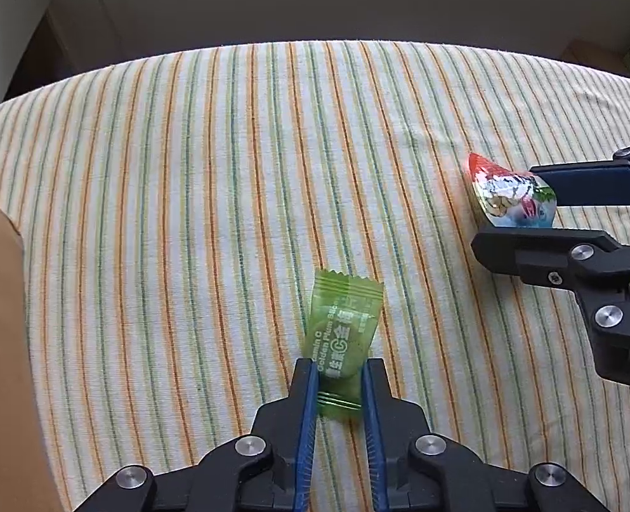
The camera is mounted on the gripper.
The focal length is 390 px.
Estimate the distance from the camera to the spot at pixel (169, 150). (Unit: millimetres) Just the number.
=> 152
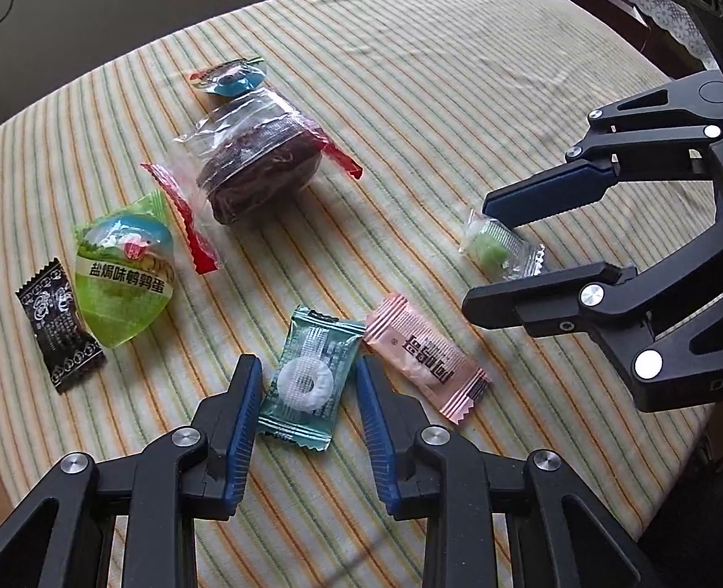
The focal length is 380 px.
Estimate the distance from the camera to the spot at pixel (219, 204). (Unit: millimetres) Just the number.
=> 127
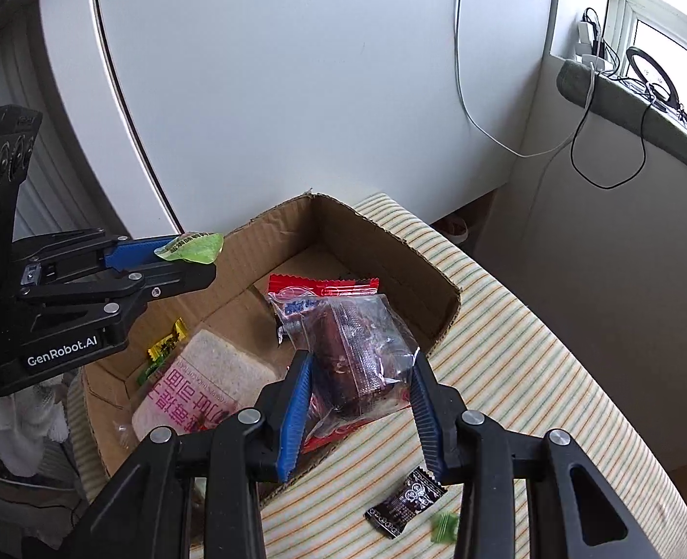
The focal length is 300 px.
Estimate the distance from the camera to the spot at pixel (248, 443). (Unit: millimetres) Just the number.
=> 69
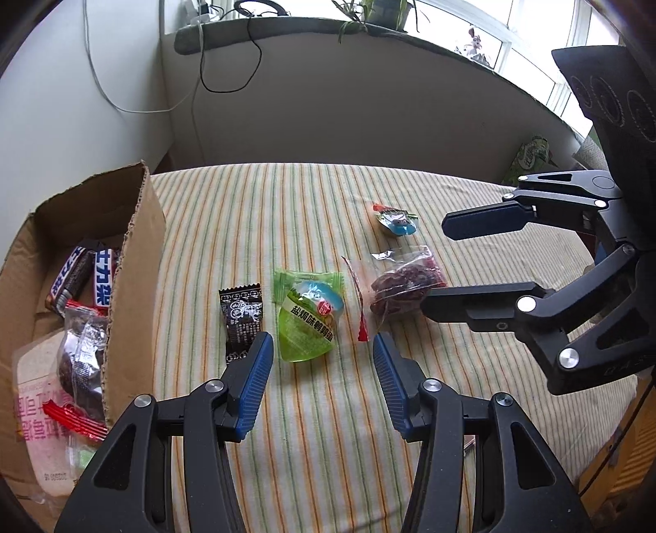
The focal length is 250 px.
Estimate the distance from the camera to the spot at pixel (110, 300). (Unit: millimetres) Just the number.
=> 82
